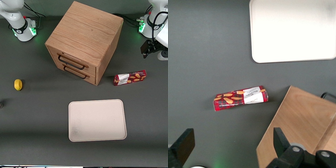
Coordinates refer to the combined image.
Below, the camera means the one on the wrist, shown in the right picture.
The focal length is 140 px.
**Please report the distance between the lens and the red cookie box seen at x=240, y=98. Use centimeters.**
The camera is 54 centimeters from the red cookie box seen at x=240, y=98.

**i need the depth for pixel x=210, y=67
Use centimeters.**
59 centimeters from the camera.

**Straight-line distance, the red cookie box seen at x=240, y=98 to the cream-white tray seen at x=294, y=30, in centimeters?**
I get 37 centimeters.

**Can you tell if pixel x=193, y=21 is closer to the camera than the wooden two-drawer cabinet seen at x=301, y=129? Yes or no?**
No.

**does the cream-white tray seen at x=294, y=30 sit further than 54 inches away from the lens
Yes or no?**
No.

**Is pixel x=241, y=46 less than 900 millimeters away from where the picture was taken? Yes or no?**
Yes.

